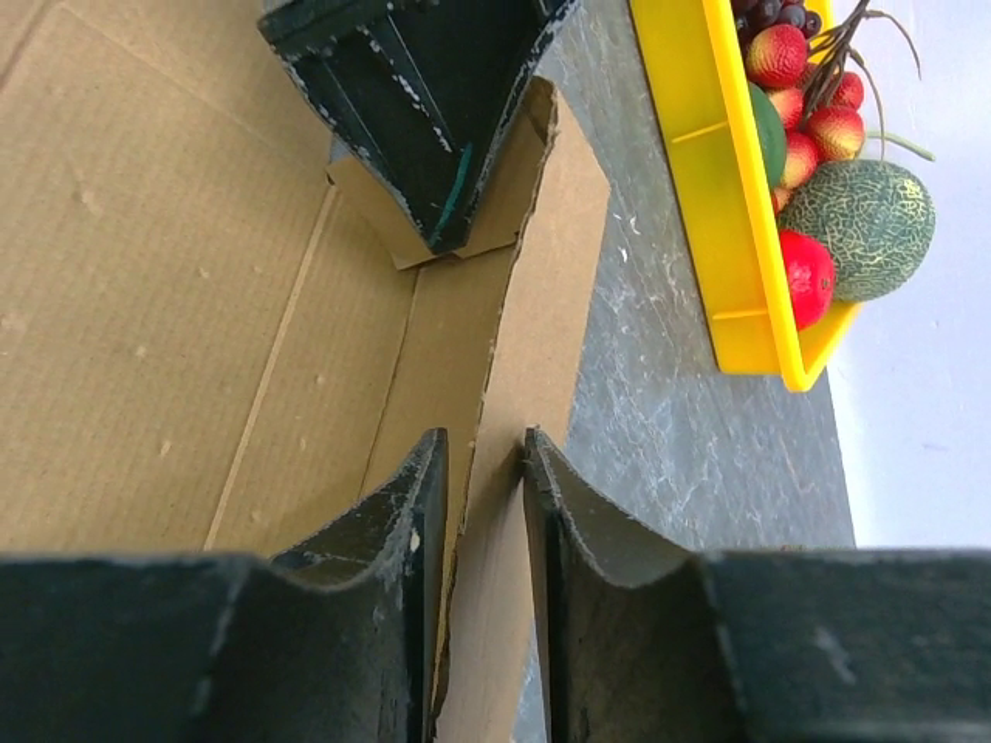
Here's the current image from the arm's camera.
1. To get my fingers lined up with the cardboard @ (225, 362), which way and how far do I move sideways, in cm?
left: 8.2 centimetres
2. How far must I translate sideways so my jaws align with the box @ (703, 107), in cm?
right: 13.8 centimetres
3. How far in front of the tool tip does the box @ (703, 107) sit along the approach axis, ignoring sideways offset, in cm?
28.3 centimetres
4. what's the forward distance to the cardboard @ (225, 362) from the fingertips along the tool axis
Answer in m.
0.045 metres
